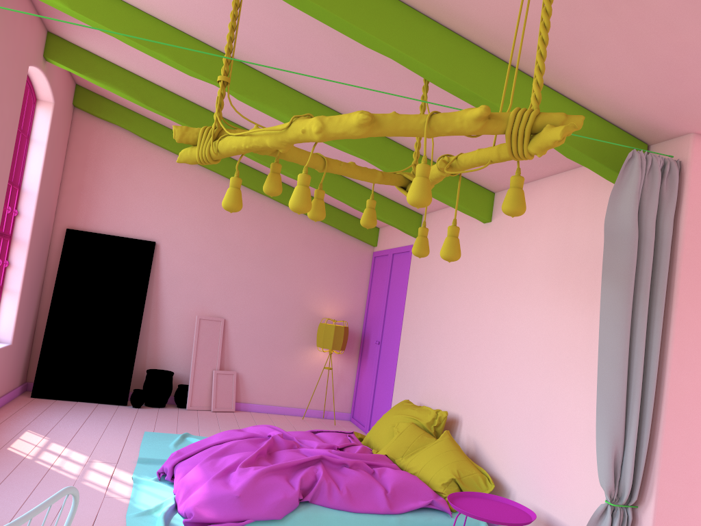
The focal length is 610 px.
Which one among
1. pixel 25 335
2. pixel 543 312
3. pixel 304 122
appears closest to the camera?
pixel 304 122

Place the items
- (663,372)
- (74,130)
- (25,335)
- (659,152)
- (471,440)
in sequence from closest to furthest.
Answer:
(663,372)
(659,152)
(471,440)
(25,335)
(74,130)

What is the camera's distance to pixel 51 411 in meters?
7.04

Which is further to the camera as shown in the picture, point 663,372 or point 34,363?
point 34,363

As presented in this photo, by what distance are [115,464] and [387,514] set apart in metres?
2.51

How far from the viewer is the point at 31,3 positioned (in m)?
5.81

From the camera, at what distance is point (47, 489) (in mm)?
4543

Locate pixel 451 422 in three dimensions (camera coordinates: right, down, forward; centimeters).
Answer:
(98, 149, 591)

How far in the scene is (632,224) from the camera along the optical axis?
3.47 m

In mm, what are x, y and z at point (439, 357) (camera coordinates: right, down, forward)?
(941, 918, 6397)

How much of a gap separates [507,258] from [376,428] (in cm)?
218

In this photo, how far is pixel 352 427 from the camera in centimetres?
868

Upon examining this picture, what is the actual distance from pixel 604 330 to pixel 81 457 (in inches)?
179

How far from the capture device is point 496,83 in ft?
11.7

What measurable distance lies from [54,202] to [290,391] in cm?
413

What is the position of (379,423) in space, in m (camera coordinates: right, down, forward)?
(0.30, 1.56, 6.16)

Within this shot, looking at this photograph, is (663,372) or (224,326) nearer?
(663,372)

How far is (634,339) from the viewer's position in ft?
11.4

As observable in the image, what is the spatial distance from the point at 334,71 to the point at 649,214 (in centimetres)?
247

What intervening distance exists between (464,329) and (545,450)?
1.74 meters

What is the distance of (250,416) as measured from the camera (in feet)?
27.6

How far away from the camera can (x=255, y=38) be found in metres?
4.62
